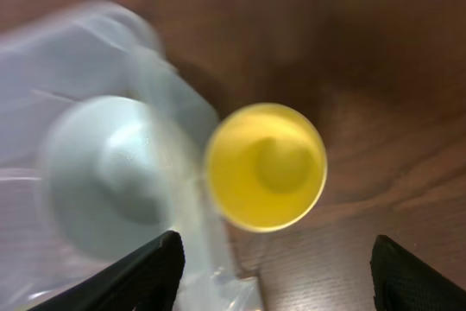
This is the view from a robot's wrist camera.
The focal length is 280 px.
Q: From the tips of the fingers, how far forward along the approach axis is the yellow cup? [centimetres]
A: I'd say 14.8 centimeters.
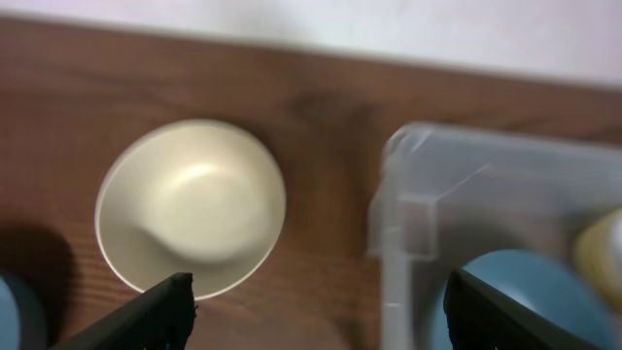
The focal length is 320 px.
Q: From the tips of the fingers, how far forward along the approach axis is the blue bowl located at (530,277)? [centimetres]
A: I'd say 14.5 centimeters.
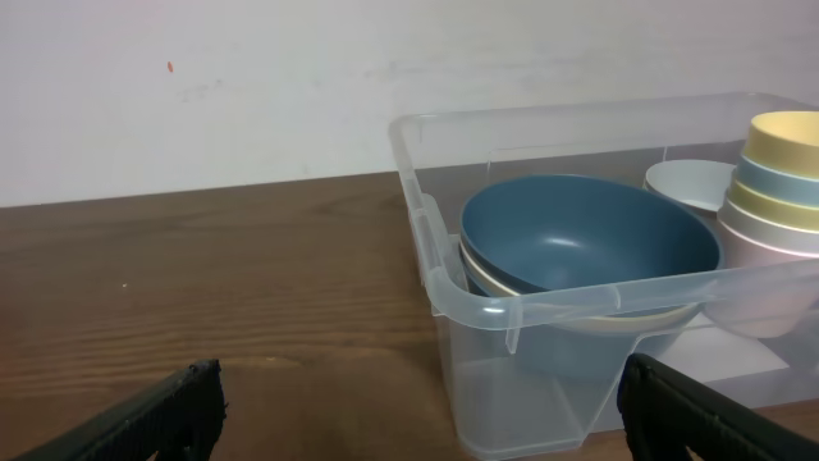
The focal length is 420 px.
Q: From the tips of the fingers, how far forward along the approach axis is the yellow cup located at (783,135)? [centimetres]
A: I'd say 18.8 centimeters.
